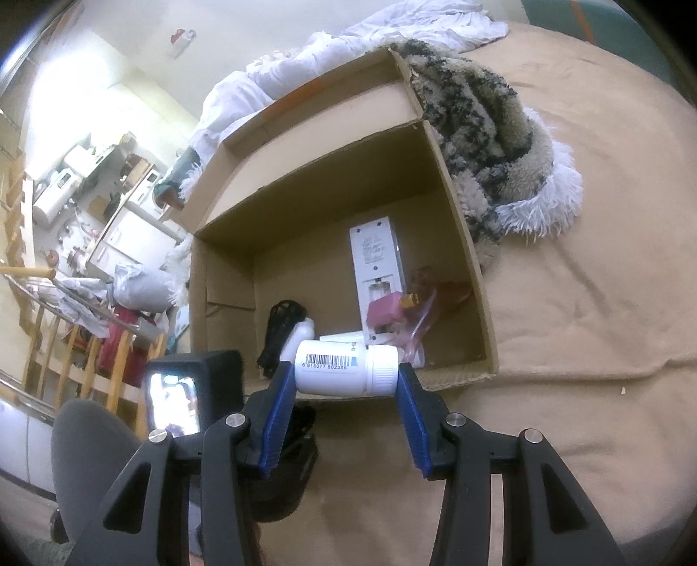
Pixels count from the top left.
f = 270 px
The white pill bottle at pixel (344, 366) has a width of 24 mm.
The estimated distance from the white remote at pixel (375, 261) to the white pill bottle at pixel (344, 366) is 155 mm.
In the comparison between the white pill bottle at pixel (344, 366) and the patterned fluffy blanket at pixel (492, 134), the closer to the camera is the white pill bottle.
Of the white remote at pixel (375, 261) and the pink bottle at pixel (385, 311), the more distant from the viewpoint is the white remote.
